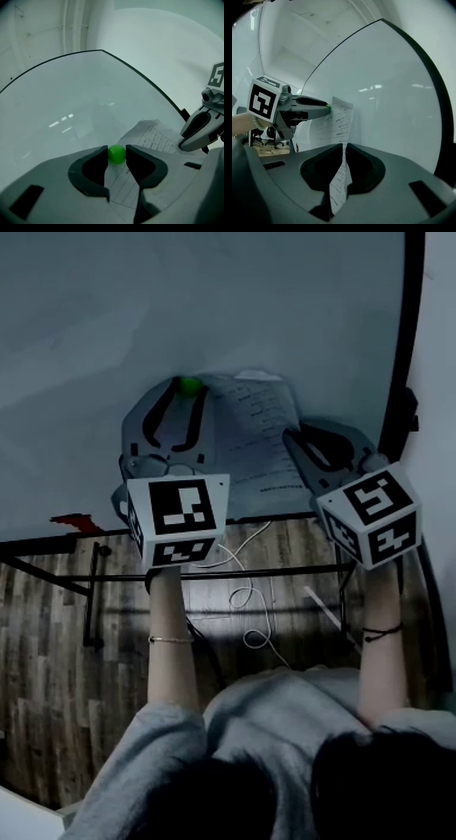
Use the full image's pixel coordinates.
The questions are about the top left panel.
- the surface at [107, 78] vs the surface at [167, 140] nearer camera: The surface at [167, 140].
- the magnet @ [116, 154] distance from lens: 4.0 inches.
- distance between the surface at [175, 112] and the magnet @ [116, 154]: 9.1 inches.
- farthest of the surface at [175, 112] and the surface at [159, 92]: The surface at [159, 92].
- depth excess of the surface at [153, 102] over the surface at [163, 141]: 2.4 inches.
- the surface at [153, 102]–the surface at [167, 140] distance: 4.3 inches.
